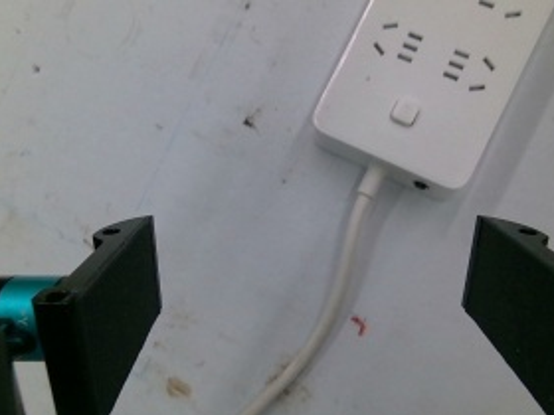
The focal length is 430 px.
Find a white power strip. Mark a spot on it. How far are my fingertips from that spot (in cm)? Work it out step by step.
Where the fingertips would meet: pixel (314, 261), depth ≈ 11.2 cm
White power strip: pixel (436, 54), depth ≈ 22.0 cm
Ahead = object depth - fingertip depth = 22.0 - 11.2 = 10.8 cm
Right of the fingertips ≈ 7.4 cm
Down from the fingertips ≈ -10.1 cm
Total distance = √(ahead² + right² + down²) = √(10.8² + 7.4² + (-10.1)²) = 16.5 cm
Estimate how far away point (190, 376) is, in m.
0.249
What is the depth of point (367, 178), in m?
0.231
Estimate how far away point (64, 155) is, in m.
0.279
